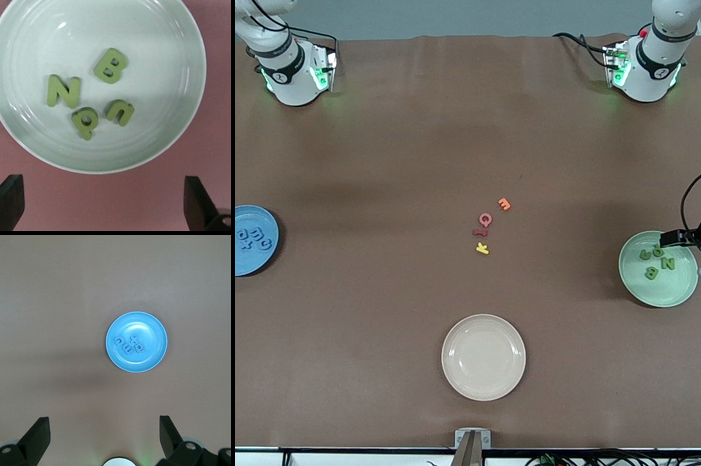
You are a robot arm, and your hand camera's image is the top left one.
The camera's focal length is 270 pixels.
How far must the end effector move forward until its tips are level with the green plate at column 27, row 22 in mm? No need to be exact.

91 millimetres

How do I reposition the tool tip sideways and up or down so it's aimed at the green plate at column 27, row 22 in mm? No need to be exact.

74 millimetres left, 113 millimetres up

